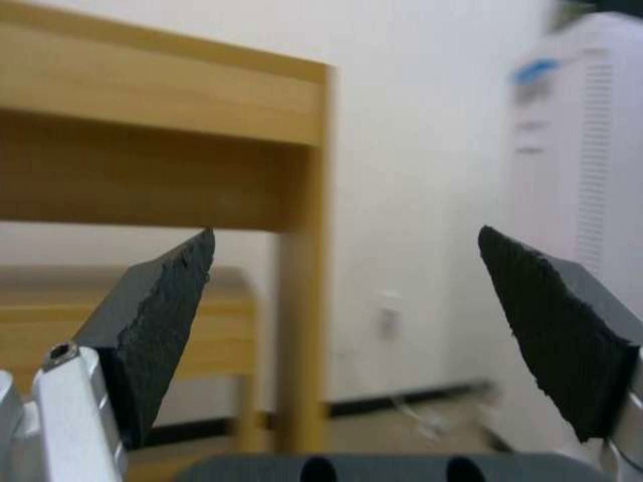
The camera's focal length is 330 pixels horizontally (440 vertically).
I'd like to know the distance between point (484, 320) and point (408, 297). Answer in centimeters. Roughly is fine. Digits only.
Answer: 39
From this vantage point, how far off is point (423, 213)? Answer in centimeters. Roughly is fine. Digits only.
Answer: 137
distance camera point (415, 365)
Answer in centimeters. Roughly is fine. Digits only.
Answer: 137
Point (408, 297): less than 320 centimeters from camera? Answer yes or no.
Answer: yes
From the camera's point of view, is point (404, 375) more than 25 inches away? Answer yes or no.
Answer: yes
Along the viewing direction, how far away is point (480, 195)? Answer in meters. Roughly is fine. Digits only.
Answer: 1.44
